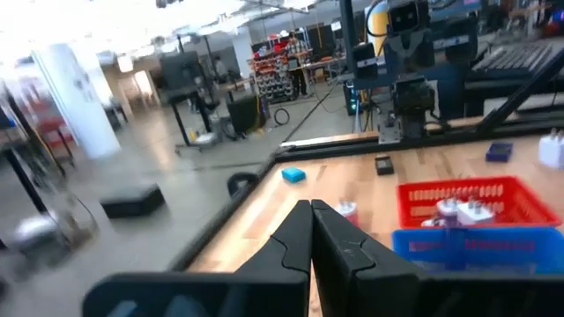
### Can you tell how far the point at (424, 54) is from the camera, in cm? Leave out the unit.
43.8

